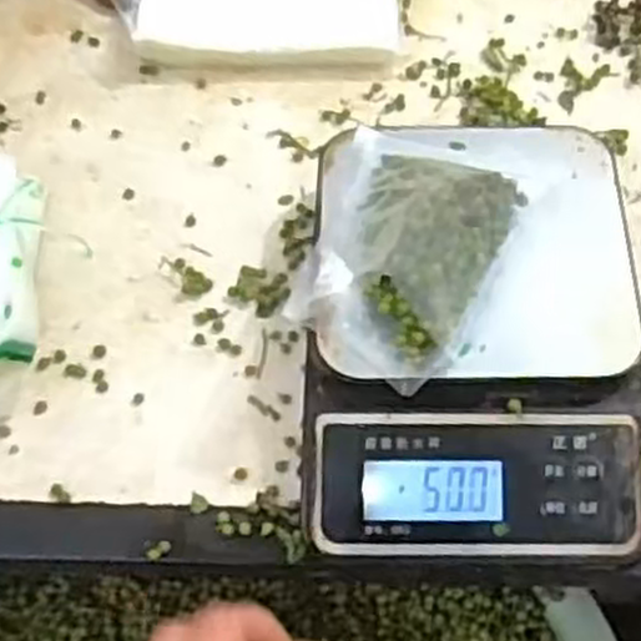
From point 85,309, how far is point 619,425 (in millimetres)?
268

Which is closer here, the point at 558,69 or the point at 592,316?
the point at 592,316

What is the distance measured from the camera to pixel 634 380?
0.43 metres

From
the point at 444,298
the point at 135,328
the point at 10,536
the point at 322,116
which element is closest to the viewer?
the point at 444,298

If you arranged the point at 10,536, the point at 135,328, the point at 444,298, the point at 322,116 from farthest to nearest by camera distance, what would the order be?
the point at 322,116
the point at 135,328
the point at 10,536
the point at 444,298

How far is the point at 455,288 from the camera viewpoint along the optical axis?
0.42 metres

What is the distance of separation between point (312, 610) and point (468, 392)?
0.463ft

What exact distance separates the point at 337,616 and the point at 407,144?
0.23m

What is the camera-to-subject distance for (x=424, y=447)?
1.413ft

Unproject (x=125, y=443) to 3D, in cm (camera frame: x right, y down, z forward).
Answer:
(-9.0, 5.7, 46.9)

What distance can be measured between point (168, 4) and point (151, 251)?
0.16 metres

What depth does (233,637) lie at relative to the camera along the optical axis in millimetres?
411

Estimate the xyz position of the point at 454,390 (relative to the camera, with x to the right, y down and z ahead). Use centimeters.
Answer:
(5.9, 3.1, 43.2)

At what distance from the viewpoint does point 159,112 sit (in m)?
0.58

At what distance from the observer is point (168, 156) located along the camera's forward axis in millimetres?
562

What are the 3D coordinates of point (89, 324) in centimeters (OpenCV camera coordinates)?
(-11.5, 0.2, 50.5)

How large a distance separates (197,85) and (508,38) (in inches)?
7.57

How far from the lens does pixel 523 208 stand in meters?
0.46

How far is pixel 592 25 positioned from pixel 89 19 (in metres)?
0.31

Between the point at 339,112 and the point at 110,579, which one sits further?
the point at 339,112

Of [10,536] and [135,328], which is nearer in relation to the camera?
[10,536]

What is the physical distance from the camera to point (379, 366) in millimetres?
422

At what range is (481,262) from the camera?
1.383 ft
